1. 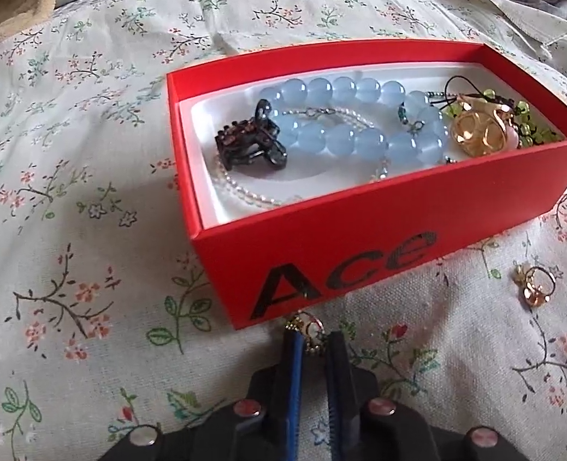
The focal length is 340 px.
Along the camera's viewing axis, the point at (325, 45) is fourteen centimetres out.
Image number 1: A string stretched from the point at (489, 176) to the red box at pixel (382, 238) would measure four centimetres.
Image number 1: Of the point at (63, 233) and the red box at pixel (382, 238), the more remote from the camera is the point at (63, 233).
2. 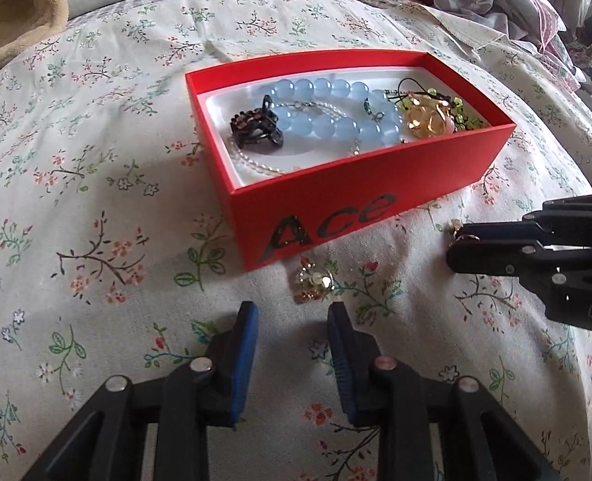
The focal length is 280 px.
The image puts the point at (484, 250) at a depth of twelve centimetres.
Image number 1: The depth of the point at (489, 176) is nine centimetres.
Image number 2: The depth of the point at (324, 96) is fifteen centimetres.
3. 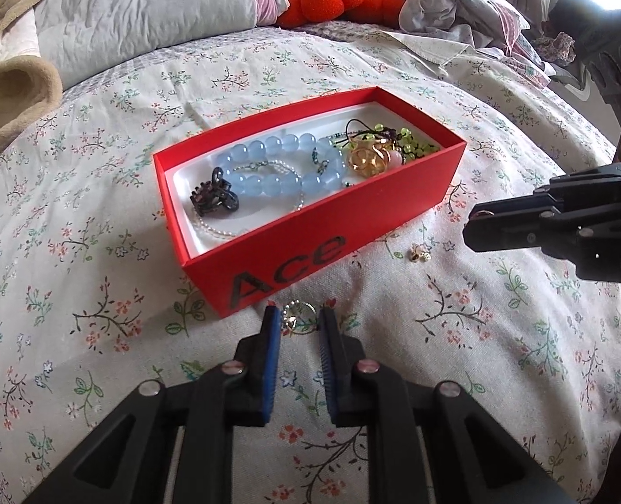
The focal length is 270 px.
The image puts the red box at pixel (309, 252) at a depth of fourteen centimetres.
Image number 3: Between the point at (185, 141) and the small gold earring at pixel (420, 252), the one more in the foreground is the point at (185, 141).
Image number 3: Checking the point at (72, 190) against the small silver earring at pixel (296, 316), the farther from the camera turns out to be the point at (72, 190).
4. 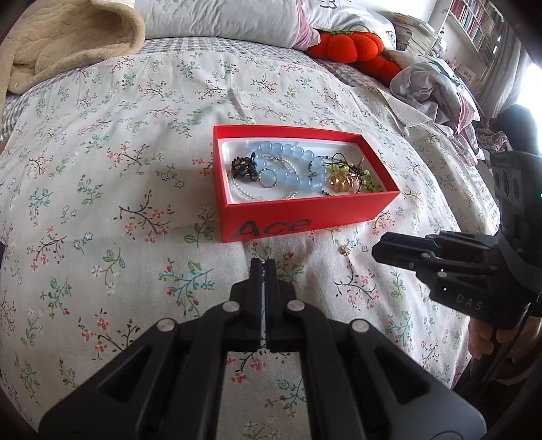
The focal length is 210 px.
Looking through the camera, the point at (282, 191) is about eighteen centimetres away.
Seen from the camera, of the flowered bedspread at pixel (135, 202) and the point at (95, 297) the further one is the flowered bedspread at pixel (135, 202).
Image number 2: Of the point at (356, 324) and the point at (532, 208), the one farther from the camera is the point at (532, 208).
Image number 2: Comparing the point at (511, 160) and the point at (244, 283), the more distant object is the point at (511, 160).
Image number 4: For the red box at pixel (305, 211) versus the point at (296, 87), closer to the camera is the red box at pixel (305, 211).
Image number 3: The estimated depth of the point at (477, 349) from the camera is thirteen centimetres.
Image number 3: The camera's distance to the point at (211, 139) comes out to fifteen centimetres.
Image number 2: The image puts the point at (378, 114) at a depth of fourteen centimetres.
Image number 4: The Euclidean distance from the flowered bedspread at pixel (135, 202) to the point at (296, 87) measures thirty-nine centimetres.
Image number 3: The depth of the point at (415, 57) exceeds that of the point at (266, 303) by twenty-six centimetres.
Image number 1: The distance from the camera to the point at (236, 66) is thirteen centimetres.
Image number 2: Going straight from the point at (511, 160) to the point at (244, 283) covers twenty-six centimetres.
